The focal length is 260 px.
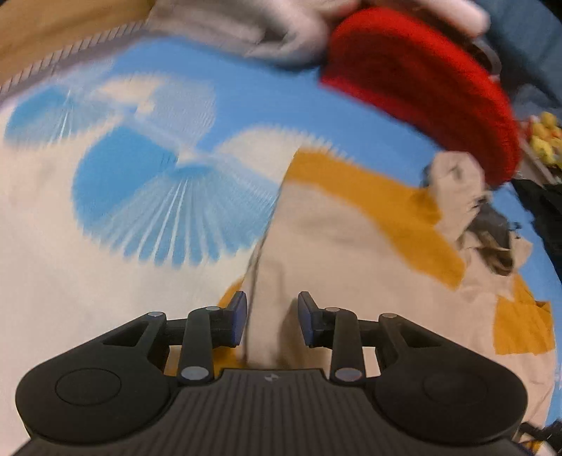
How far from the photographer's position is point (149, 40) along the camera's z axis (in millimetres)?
522

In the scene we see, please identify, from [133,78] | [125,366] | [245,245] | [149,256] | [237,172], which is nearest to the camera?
[125,366]

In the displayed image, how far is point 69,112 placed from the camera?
0.996 ft

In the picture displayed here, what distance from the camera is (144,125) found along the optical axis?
32.0cm

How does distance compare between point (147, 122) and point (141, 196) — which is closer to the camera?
point (141, 196)

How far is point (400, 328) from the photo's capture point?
8.4cm

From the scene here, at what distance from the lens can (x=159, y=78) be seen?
40.6cm

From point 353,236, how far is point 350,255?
0.064ft

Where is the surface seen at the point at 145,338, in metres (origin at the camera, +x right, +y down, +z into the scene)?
(-0.042, 0.034, 0.075)

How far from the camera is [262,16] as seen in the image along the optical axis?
1.445ft

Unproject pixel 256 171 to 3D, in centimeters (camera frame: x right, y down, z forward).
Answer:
(-2.1, -7.9, 31.7)

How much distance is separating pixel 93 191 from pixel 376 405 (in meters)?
0.311

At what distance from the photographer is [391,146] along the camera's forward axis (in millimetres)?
454

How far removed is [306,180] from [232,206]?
0.088 metres

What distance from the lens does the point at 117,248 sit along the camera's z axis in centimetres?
21.7

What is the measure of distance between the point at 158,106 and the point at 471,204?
20.37 inches

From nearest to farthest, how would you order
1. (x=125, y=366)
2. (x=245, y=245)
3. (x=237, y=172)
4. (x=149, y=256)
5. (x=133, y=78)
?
1. (x=125, y=366)
2. (x=149, y=256)
3. (x=245, y=245)
4. (x=237, y=172)
5. (x=133, y=78)

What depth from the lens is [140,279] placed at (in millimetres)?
207

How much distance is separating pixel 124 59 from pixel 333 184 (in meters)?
0.562

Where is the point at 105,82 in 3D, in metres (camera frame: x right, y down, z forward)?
(-0.327, -0.297, 0.368)

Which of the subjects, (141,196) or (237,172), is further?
(237,172)

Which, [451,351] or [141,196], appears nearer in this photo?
[451,351]

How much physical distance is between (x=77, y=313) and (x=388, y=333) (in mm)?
230
